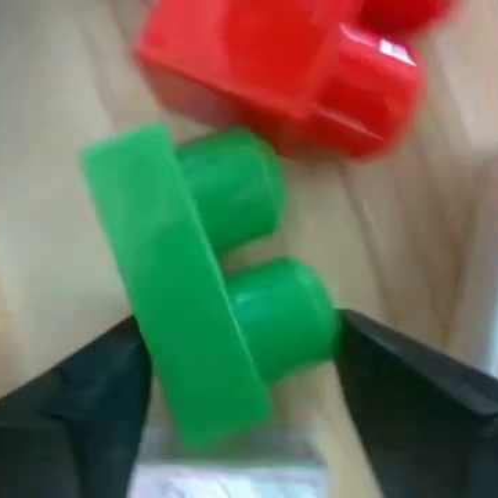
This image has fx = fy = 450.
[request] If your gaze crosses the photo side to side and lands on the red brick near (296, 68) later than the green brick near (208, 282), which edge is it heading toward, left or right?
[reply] right
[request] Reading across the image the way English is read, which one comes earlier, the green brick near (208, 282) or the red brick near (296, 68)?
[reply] the green brick
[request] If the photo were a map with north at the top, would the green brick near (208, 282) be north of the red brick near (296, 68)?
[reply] no
